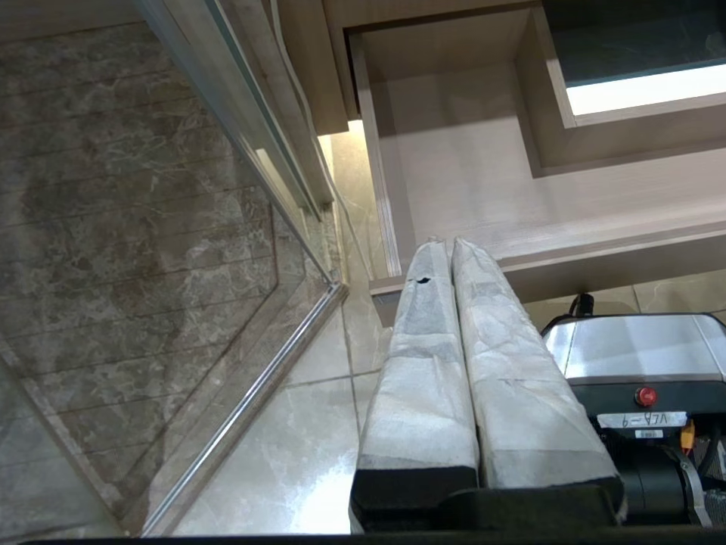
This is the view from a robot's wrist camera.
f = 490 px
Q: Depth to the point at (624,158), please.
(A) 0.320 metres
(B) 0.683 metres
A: B
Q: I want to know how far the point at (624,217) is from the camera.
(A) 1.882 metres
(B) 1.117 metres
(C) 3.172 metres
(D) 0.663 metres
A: D
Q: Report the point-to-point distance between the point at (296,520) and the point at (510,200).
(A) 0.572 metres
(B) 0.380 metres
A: A
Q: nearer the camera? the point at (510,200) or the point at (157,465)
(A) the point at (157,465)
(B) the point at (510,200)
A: B
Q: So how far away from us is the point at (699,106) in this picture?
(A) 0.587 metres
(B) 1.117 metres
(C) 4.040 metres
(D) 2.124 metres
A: A
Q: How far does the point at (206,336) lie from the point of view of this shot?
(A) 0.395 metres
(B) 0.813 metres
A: B
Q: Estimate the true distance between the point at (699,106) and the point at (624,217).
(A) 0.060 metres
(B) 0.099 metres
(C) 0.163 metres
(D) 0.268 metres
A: C
